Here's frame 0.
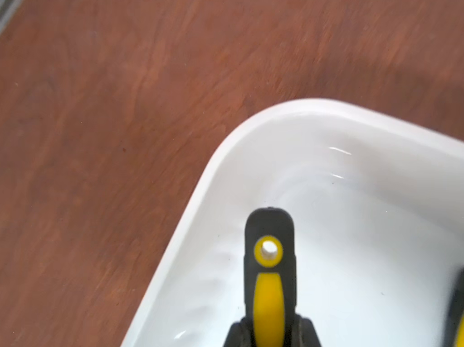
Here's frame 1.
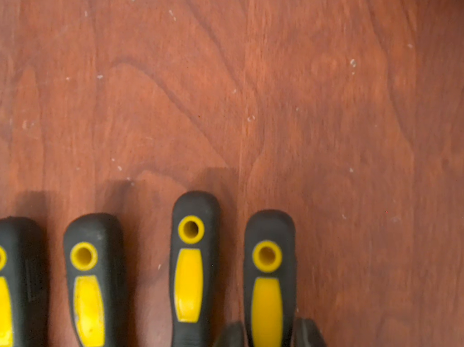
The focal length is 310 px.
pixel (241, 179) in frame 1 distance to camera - 113 mm
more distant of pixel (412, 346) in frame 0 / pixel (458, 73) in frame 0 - pixel (458, 73) in frame 0
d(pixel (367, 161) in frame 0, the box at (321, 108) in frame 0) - 46 mm
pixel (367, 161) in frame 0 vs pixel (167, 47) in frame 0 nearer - pixel (367, 161) in frame 0
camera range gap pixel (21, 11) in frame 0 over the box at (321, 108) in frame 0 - 179 mm
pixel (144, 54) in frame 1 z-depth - 121 mm
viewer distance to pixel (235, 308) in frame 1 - 112 mm
